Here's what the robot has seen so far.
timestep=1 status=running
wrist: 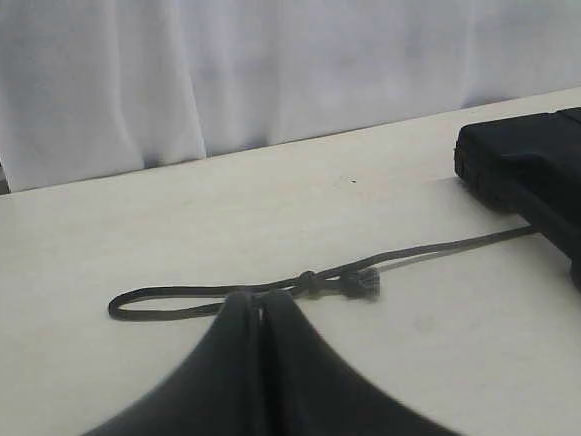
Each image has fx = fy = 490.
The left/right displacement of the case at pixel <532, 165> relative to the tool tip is 23.8 cm to the right.
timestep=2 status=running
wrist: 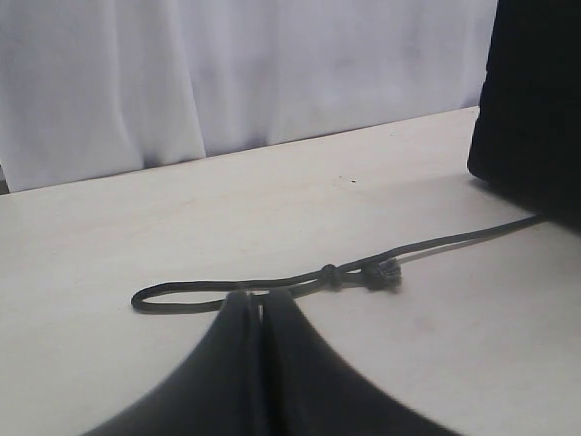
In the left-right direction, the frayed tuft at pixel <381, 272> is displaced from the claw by 10.1 cm to the right.
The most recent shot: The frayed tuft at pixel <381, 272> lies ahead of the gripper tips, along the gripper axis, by 27.1 cm.
